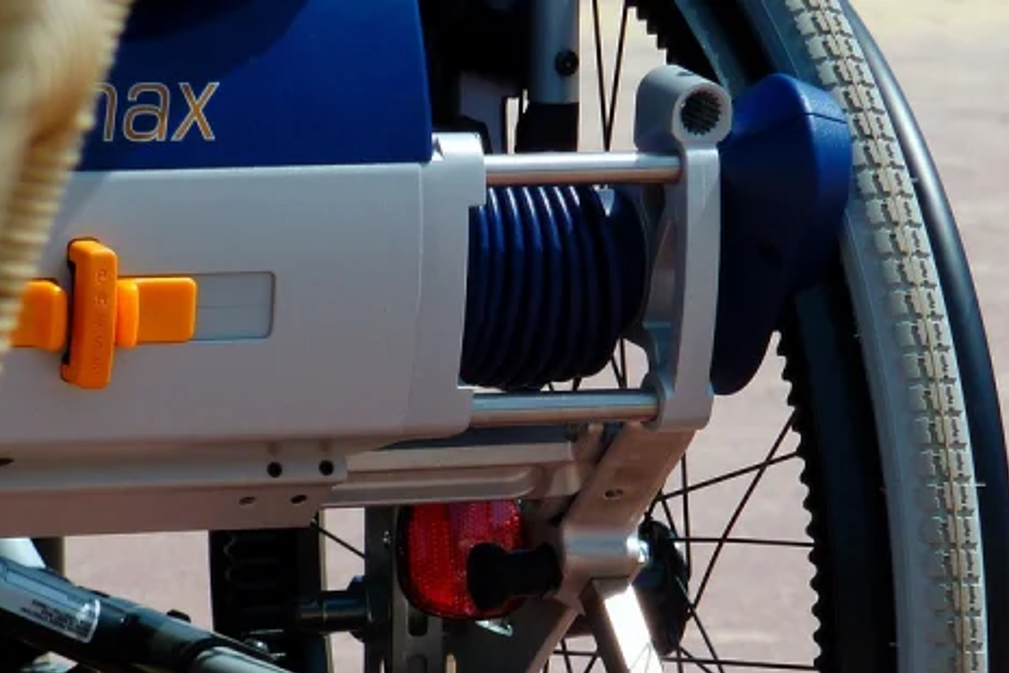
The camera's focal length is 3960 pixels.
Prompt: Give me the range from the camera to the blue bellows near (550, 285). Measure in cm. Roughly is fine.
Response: 193

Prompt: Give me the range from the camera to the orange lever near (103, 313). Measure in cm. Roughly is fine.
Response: 174

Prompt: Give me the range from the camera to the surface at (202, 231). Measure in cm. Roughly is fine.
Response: 178

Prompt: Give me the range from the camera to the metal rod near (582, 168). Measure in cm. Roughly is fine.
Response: 185

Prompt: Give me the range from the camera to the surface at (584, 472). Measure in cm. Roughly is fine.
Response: 206

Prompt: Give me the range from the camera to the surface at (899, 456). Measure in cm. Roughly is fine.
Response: 197

